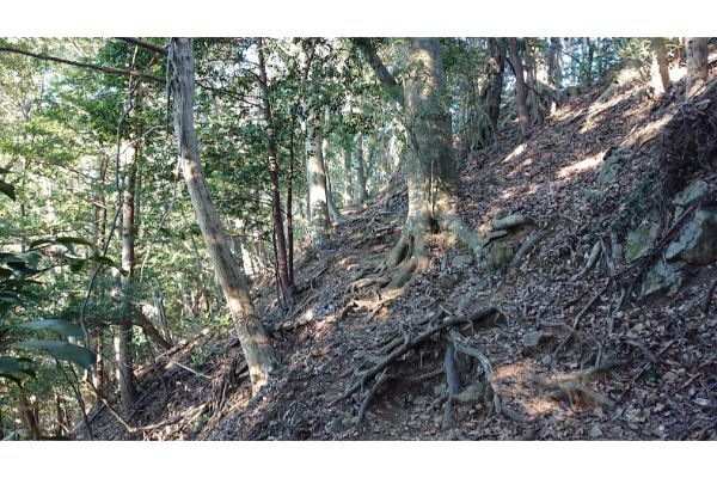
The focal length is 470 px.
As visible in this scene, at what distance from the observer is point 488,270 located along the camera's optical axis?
5.13 meters

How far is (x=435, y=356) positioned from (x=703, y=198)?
7.90 feet

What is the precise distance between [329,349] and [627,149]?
3.98 metres

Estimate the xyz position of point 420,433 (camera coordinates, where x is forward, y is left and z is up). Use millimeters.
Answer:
(3590, -468, -1478)

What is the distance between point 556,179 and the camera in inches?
244

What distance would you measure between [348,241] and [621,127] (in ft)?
15.8

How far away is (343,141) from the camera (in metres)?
6.68

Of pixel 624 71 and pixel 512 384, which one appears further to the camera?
pixel 624 71

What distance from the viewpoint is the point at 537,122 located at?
9453mm

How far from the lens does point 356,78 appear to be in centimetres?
650

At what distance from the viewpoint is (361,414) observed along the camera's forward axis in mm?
3895

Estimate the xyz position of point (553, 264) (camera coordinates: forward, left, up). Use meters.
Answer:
(4.55, -1.88, -0.25)

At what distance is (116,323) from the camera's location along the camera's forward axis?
712 cm

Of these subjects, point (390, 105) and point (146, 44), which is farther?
point (390, 105)

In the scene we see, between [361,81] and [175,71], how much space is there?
9.45 feet

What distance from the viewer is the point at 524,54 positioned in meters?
10.7

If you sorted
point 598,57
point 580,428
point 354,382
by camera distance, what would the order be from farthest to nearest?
point 598,57 → point 354,382 → point 580,428

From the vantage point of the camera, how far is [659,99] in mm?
6145

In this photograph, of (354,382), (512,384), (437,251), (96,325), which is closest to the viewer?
(512,384)

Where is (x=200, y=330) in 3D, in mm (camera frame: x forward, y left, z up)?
(8938, 3000, -1732)

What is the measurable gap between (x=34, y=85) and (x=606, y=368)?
42.7 ft

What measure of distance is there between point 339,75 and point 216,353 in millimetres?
4367

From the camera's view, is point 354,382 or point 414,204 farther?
point 414,204
